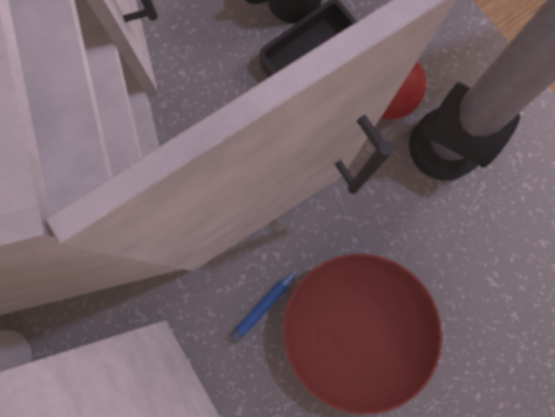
If you stretched a string from the bowl at pixel <362, 333> straight to the marker at pixel <261, 307>, how long would it be? In centimeters, please.
=> 12.5
Looking at this photo, what's the depth of the bowl at pixel <362, 333>? In centimeters, please.
=> 67.5
Now find how far the spot at pixel <349, 370> is from the spot at pixel <381, 298>. In centimeters, please.
=> 9.4
Please report the distance between the lens and the marker at pixel <261, 307>. In centimeters, please.
=> 66.7
Distance from camera: which is greater, the spot at pixel <349, 370> or the spot at pixel <190, 413>?
=> spot at pixel <349, 370>
Is the spot at pixel <221, 164> nearer the camera than the spot at pixel <9, 188>, or is it the reverse?
=> spot at pixel <9, 188>
depth from camera for the spot at pixel <381, 298>
In centimeters, please.
=> 68.0
